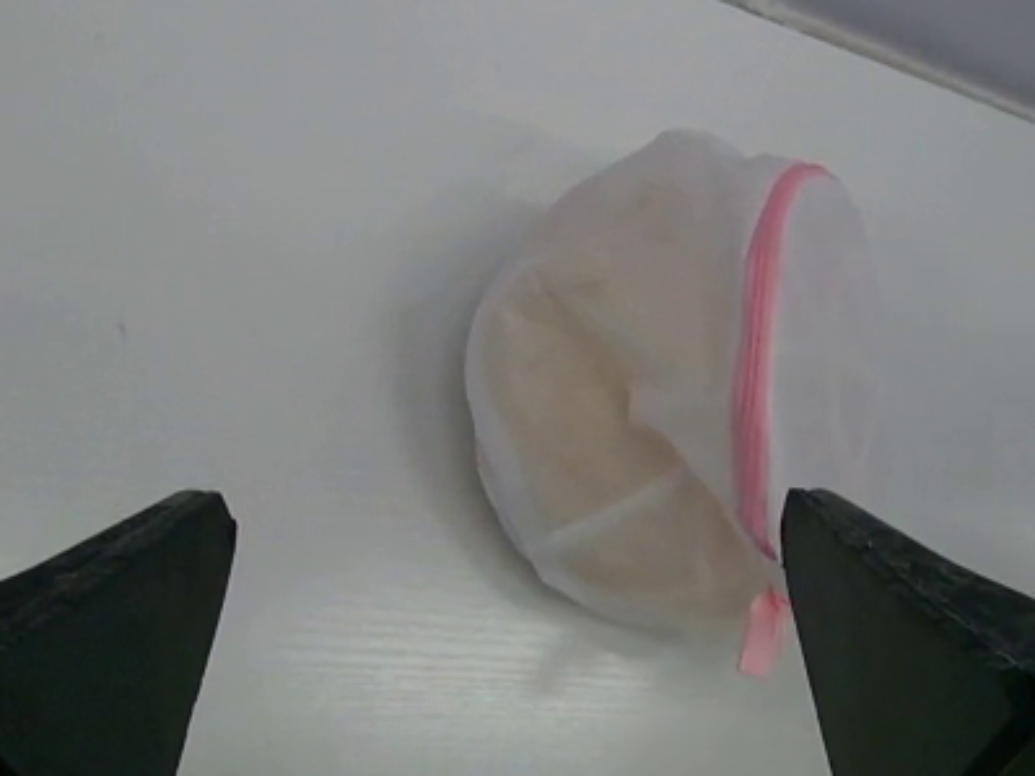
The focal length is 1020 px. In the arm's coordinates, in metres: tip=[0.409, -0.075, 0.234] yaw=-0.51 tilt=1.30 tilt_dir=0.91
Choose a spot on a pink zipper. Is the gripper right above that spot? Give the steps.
Pink zipper: pixel (763, 294)
Spot straight below the gripper: (217, 668)
Offset right in the picture ≈ 0.129 m
Offset up in the picture ≈ 0.104 m
Picture right, in the arm's axes = (cos(yaw), sin(yaw)) = (cos(-0.51), sin(-0.51)) = (0.873, -0.488)
Picture up, in the arm's axes = (-sin(yaw), cos(yaw)) = (0.488, 0.873)
Move = offset right * picture right + offset up * picture up = 0.129 * (0.873, -0.488) + 0.104 * (0.488, 0.873) = (0.163, 0.028) m
Target = tip + move = (0.409, -0.075) + (0.163, 0.028) = (0.572, -0.047) m
Length of the move = sqrt(0.163^2 + 0.028^2) = 0.165 m
Lined up (within 0.02 m)? 0.165 >= 0.02, so no
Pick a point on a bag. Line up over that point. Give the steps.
Bag: pixel (673, 346)
Spot straight below the gripper: (217, 668)
Offset right in the picture ≈ 0.113 m
Offset up in the picture ≈ 0.094 m
Picture right, in the arm's axes = (cos(yaw), sin(yaw)) = (cos(-0.51), sin(-0.51)) = (0.873, -0.488)
Picture up, in the arm's axes = (-sin(yaw), cos(yaw)) = (0.488, 0.873)
Move = offset right * picture right + offset up * picture up = 0.113 * (0.873, -0.488) + 0.094 * (0.488, 0.873) = (0.145, 0.027) m
Target = tip + move = (0.409, -0.075) + (0.145, 0.027) = (0.554, -0.048) m
Length of the move = sqrt(0.145^2 + 0.027^2) = 0.147 m
Lined up before moving (within 0.02 m)? 0.147 >= 0.02, so no
